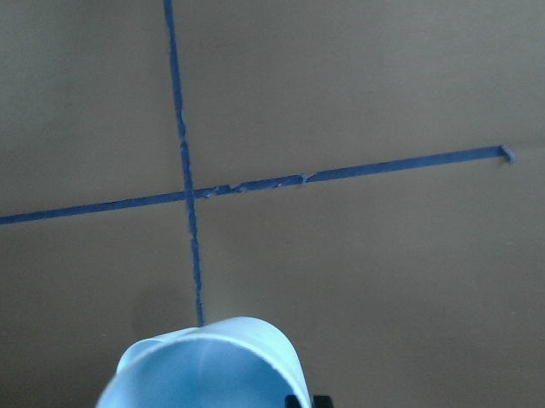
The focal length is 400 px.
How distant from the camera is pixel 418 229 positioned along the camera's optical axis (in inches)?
14.72

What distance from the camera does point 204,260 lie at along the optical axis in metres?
0.425

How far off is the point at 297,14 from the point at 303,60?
0.049 metres

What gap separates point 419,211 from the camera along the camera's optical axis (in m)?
0.375

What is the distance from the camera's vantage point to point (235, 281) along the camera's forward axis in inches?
16.35

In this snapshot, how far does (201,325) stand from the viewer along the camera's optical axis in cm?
42.1

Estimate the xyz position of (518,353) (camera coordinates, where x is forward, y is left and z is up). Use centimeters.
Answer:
(34.9, -21.6, -13.1)

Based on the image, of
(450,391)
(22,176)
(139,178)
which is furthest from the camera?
(22,176)

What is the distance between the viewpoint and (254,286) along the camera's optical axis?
0.410 meters

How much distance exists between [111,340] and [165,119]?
0.253 m

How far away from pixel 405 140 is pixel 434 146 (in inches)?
1.07

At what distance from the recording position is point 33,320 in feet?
1.556

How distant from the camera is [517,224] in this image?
0.354 m

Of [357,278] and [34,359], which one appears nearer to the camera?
[357,278]

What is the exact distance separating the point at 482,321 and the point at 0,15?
0.654 meters

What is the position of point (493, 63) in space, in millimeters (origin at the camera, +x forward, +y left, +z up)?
(365, -202, 129)

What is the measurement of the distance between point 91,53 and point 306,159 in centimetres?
28.8

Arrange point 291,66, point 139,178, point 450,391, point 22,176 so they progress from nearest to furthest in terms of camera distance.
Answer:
1. point 450,391
2. point 291,66
3. point 139,178
4. point 22,176

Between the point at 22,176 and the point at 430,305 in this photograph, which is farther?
the point at 22,176

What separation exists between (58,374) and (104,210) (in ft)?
0.647

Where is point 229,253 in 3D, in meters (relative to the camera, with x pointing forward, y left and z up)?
(0.419, 0.045, -0.052)

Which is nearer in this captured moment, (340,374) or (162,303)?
(340,374)

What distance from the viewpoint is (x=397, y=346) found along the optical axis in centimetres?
37.4
